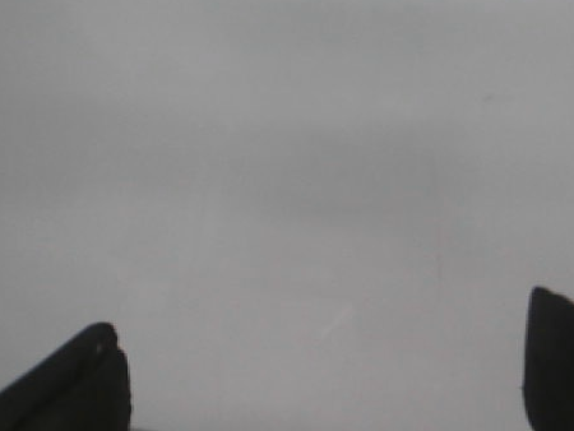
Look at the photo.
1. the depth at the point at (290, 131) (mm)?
338mm
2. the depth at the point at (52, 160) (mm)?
377mm
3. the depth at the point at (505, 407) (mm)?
351mm
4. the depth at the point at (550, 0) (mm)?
295mm
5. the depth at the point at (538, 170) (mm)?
314mm
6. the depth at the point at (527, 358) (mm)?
115mm
